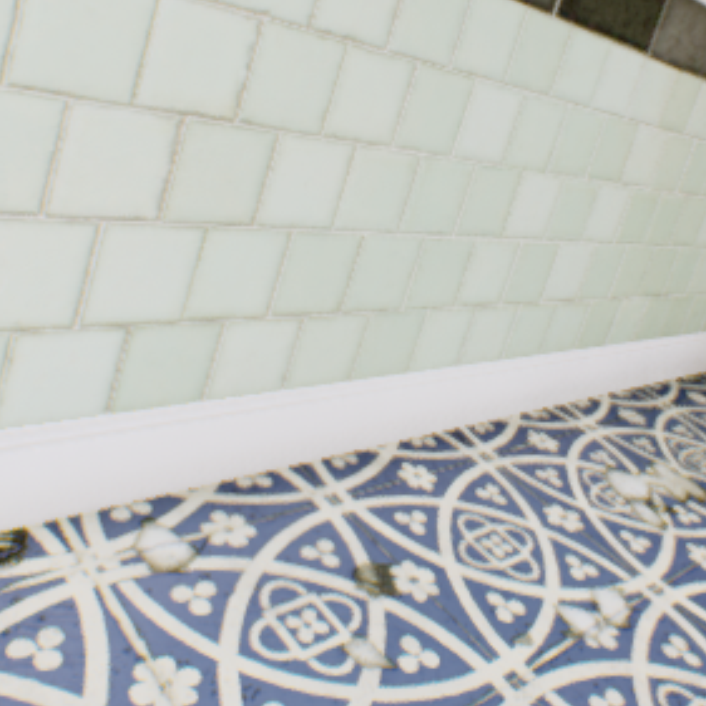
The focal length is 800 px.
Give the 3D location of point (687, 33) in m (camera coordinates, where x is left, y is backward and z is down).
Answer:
(-0.83, -1.79, -0.78)

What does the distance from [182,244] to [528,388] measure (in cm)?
113

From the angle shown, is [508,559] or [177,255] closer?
[177,255]

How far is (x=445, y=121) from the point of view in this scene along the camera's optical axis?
1431 millimetres

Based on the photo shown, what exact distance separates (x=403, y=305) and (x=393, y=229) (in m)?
0.18

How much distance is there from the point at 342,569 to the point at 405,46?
857 millimetres

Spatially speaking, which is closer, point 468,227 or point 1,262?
point 1,262

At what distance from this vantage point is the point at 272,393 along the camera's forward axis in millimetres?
1501

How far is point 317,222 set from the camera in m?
1.36

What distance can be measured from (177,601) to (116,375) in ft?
1.07

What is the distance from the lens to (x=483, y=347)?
1871 millimetres

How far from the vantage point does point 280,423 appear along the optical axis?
1.54 metres

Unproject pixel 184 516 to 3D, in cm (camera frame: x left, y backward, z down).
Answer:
(26, -141, 24)

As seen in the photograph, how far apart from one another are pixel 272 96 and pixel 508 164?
617mm

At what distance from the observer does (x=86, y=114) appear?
1.03 meters

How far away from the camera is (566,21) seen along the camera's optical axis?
150 centimetres

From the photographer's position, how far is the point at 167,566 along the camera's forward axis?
1303 millimetres

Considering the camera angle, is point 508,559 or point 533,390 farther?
point 533,390

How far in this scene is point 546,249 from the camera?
1847 mm

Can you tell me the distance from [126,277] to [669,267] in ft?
5.56

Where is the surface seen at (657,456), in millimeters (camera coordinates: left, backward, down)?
(-790, -2100, 253)

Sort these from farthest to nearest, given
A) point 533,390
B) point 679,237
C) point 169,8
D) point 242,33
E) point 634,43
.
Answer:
point 679,237 → point 533,390 → point 634,43 → point 242,33 → point 169,8

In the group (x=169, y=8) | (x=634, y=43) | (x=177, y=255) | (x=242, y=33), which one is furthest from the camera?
(x=634, y=43)
